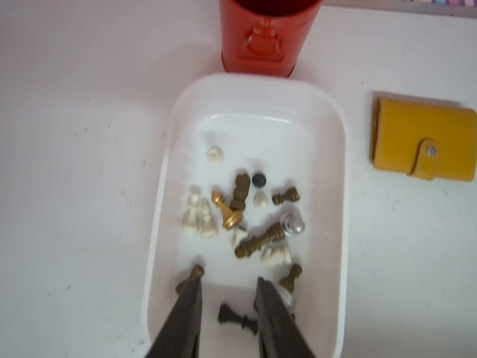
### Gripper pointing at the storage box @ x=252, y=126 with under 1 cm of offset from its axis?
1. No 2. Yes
1

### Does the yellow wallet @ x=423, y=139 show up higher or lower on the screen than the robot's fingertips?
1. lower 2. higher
2

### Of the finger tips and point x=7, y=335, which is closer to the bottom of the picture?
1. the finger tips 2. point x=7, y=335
2

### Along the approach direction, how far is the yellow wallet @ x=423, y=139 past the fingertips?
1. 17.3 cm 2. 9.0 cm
1

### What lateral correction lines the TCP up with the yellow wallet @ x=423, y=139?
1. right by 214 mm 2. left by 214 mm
1

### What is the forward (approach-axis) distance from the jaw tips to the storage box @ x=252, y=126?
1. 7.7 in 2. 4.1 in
1

